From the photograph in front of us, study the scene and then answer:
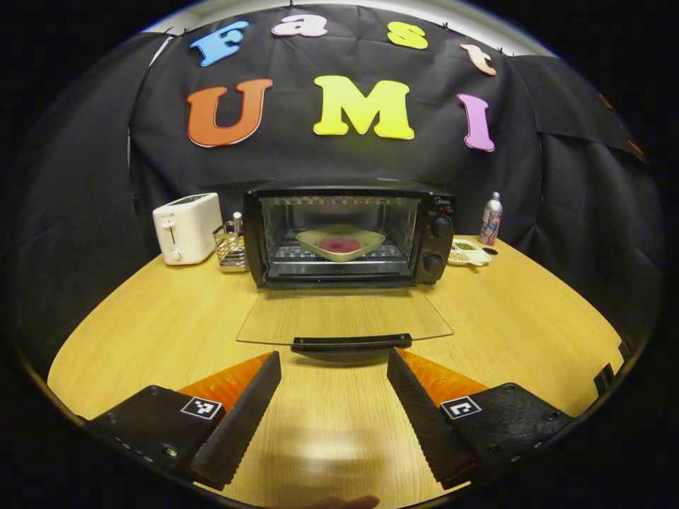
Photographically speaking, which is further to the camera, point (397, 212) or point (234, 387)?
point (397, 212)

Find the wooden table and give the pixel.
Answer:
[523,332]

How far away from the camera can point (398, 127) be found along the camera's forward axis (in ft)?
2.030

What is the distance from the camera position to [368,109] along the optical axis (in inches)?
23.25

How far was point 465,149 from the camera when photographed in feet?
2.084

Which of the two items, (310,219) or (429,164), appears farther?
(429,164)

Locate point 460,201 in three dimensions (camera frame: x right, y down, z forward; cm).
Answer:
(43.9, -21.8, 71.7)

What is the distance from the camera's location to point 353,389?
197mm

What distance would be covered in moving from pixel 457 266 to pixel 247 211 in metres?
0.436

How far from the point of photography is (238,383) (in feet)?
0.303

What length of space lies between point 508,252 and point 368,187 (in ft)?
1.694

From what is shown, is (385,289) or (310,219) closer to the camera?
(385,289)

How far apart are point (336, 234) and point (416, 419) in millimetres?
406

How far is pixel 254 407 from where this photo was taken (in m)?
0.083

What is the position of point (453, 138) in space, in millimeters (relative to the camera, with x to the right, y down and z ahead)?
(398, -465, 622)

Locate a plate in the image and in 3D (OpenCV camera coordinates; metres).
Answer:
(339, 244), at (0.001, -0.021, 0.415)

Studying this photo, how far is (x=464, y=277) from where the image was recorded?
16.22 inches

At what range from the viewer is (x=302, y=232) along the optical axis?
18.07 inches

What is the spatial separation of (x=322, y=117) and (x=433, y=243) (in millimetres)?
572
